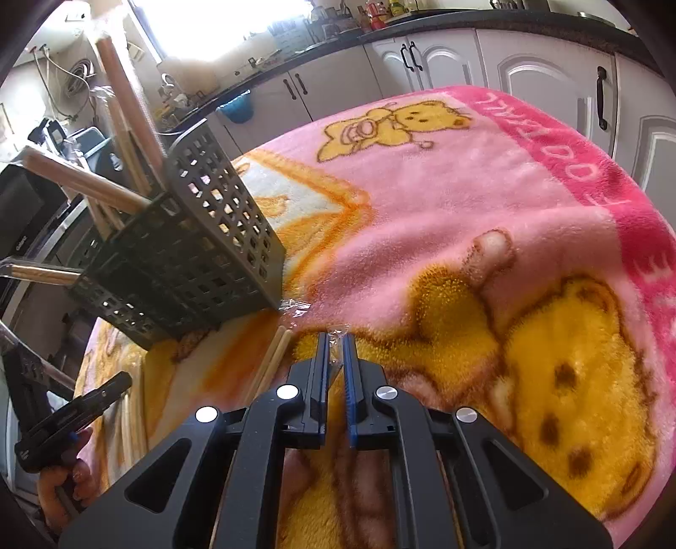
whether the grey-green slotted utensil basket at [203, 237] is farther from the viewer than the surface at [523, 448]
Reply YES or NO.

YES

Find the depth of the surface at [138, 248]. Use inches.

4.6 in

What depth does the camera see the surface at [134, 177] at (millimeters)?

134 mm

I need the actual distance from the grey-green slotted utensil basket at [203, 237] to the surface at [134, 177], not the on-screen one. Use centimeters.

9.3 cm

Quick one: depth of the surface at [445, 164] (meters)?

0.205 m

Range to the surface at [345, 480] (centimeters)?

9.3 cm

